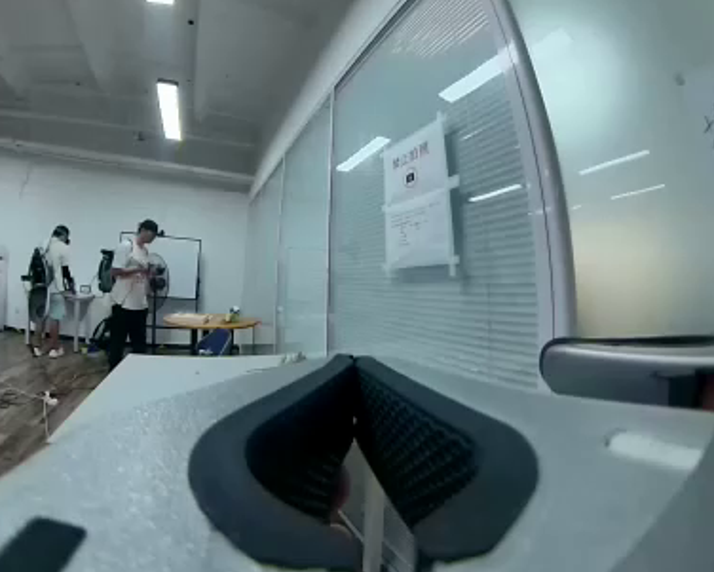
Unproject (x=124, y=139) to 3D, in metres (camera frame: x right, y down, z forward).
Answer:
(-3.677, -2.086, 3.338)

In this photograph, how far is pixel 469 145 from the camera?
0.707 meters

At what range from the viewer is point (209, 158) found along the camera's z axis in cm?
405.3

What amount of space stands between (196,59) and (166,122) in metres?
0.840

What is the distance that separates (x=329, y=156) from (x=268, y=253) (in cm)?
159.0

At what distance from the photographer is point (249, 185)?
14.707 feet

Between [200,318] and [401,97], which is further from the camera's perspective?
[200,318]

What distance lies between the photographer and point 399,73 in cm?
96.0

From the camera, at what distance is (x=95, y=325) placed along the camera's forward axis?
3511 millimetres

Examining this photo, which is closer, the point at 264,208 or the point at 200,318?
the point at 200,318

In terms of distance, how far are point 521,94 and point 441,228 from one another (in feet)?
1.398

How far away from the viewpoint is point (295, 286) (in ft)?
6.630

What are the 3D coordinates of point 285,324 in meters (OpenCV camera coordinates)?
(-0.539, 0.299, 2.201)

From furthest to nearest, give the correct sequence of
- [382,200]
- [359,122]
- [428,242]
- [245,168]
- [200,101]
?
[245,168]
[200,101]
[359,122]
[382,200]
[428,242]

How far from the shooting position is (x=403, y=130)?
0.957 meters

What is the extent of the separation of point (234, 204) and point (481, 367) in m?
4.674

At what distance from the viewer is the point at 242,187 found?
4.495 m

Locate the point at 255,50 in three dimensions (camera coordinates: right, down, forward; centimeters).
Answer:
(-114.0, -251.7, 235.3)

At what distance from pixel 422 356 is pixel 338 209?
0.845 m

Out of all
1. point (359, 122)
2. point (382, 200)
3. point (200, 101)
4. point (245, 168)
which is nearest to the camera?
point (382, 200)

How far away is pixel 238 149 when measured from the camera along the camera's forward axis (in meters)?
4.241

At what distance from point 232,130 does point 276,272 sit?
9.831 ft
